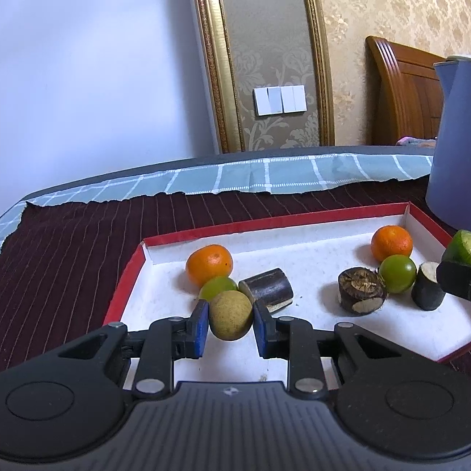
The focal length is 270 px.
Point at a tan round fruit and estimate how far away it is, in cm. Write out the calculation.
Pixel: (229, 308)
Endpoints: (230, 290), (230, 340)
Size in the image = 340 - 290 = 50 px
Physical size ≈ 2.8 cm
Depth = focal length · physical size / size in the image = 270 · 2.8 / 50 = 15.1 cm
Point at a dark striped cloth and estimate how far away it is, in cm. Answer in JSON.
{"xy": [48, 287], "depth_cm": 28.6}
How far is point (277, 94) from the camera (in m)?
0.754
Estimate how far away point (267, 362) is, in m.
0.181
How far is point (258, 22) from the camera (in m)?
0.628
